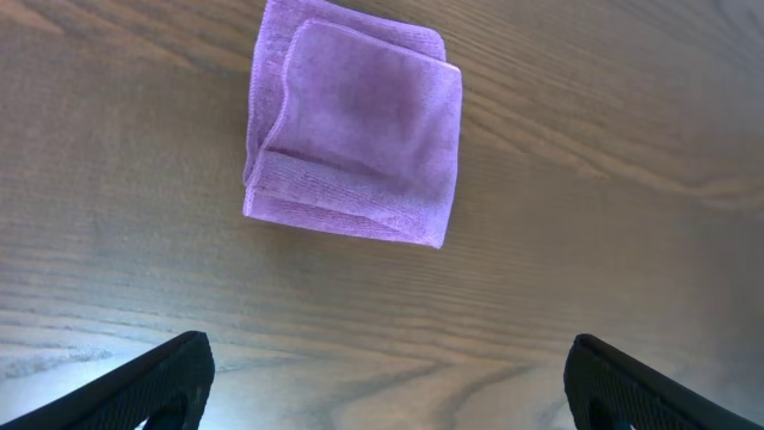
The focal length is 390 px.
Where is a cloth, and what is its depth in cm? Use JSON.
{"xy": [356, 85], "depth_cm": 27.0}
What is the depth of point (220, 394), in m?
0.238
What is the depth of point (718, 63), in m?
0.466
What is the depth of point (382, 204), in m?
0.256
